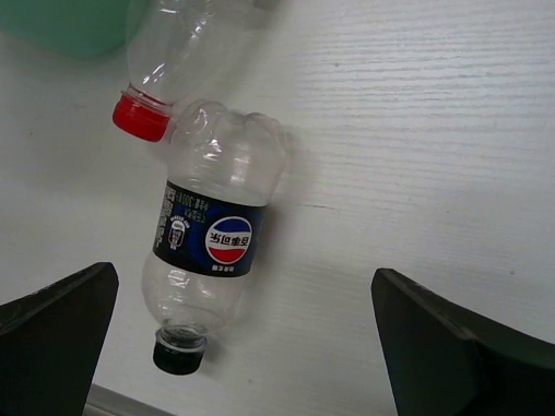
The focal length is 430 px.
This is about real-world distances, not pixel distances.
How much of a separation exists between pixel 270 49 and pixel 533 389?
0.24m

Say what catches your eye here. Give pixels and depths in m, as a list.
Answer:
- blue-label bottle (209,278): 0.221 m

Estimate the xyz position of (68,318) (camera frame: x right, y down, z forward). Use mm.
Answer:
(-57, 30, 112)

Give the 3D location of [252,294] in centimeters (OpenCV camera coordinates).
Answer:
(-1.6, 5.4, 26.5)

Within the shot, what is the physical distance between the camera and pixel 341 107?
24.6cm

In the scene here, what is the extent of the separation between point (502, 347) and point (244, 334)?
0.20 metres

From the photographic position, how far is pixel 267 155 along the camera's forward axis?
0.725 ft

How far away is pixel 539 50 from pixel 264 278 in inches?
7.27

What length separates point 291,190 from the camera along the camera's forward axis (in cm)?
25.7

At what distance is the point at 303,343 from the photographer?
0.826 feet

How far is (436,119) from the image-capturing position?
0.743ft

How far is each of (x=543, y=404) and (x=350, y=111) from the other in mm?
201

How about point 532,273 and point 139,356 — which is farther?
point 139,356

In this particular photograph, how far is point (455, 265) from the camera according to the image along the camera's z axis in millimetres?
221

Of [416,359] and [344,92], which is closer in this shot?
[416,359]

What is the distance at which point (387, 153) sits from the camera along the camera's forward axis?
236 mm

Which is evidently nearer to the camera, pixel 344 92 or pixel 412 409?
pixel 412 409

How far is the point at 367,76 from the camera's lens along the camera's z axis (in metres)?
0.24
